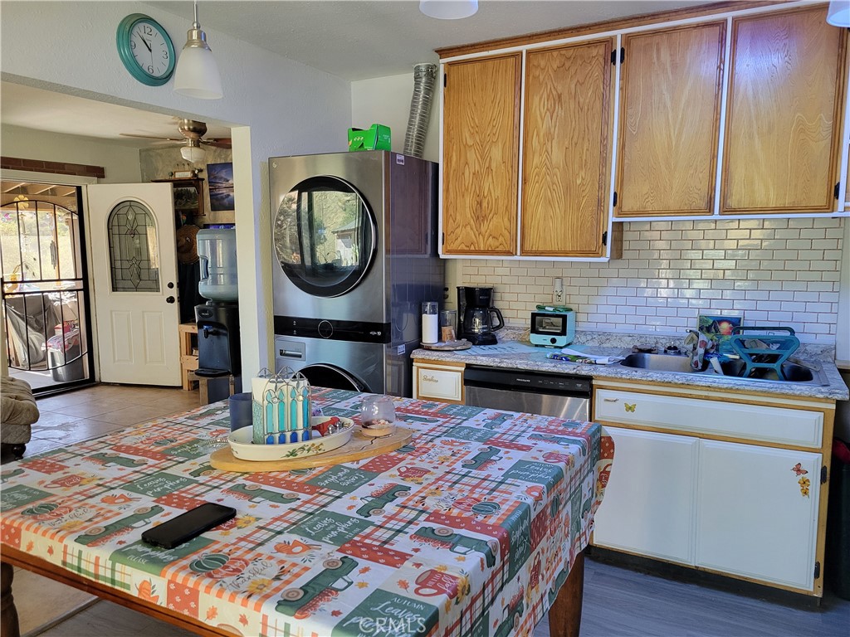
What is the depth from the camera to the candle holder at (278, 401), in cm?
166.4
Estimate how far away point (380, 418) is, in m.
1.718
